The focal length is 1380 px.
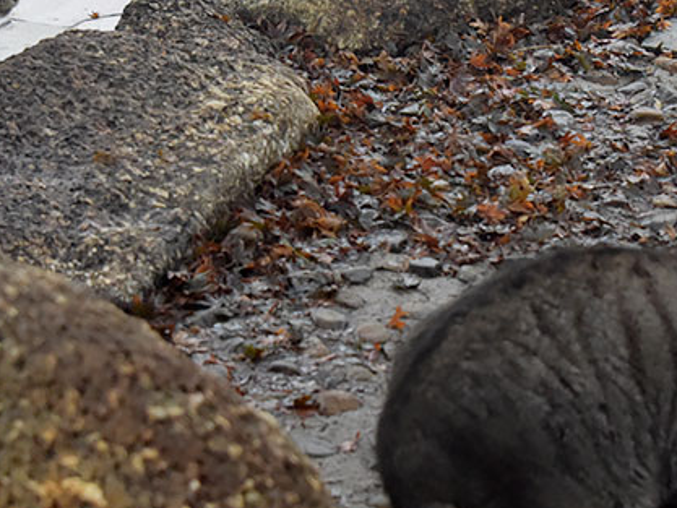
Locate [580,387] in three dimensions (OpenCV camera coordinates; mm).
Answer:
(501, 276, 2864)

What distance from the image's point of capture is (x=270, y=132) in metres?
4.95

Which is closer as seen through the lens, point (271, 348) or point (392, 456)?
point (392, 456)

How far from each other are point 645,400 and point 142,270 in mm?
1818

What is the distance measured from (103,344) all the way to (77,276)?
1.95 meters

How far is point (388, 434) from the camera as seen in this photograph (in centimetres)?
285

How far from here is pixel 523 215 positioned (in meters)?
4.83

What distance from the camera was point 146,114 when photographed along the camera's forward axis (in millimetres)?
4809

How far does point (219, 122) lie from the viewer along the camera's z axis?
192 inches

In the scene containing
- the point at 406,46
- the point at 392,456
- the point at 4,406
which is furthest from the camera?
the point at 406,46

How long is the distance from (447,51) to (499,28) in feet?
0.87

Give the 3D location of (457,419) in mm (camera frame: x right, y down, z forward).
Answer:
(238, 332, 2772)

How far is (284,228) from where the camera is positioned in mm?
4779

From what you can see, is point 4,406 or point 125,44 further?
point 125,44

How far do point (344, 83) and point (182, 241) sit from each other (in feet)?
5.04

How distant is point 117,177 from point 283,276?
24.7 inches

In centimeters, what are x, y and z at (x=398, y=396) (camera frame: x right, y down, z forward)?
(12, 29, 285)

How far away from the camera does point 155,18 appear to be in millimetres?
5375

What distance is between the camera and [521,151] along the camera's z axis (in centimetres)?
526

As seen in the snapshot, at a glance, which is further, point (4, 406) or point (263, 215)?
point (263, 215)

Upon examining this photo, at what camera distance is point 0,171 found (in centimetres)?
442

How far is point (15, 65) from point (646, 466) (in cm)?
288

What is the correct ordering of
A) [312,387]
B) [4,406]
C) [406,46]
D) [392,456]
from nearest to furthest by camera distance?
[4,406]
[392,456]
[312,387]
[406,46]
